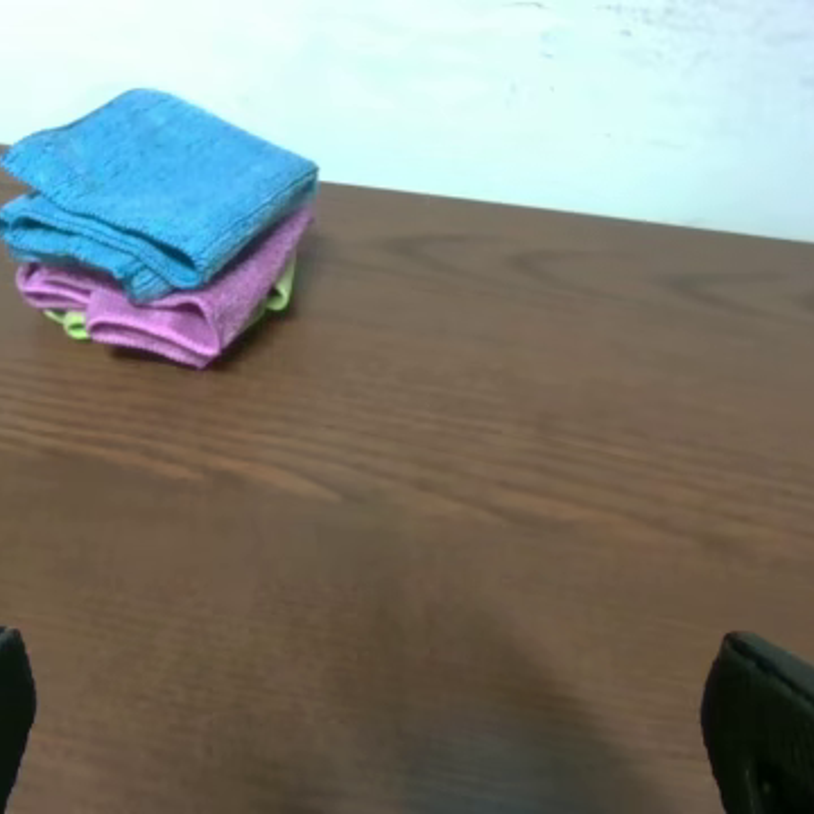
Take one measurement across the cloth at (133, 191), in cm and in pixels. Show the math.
True size ≈ 13.0 cm
Edge pixels: (13, 147), (255, 237)
Size in pixels = √((255 - 13)² + (237 - 147)²) = 258 px
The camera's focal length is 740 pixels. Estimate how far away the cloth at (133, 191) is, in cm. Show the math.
Depth = focal length × true size / size in pixels = 740 × 13.0 / 258 = 37.3 cm
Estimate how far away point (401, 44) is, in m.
0.56
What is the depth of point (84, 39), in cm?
58.7
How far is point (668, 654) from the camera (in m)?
0.28
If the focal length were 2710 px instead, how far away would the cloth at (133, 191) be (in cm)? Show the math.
Depth = focal length × true size / size in pixels = 2710 × 13.0 / 258 = 136.6 cm
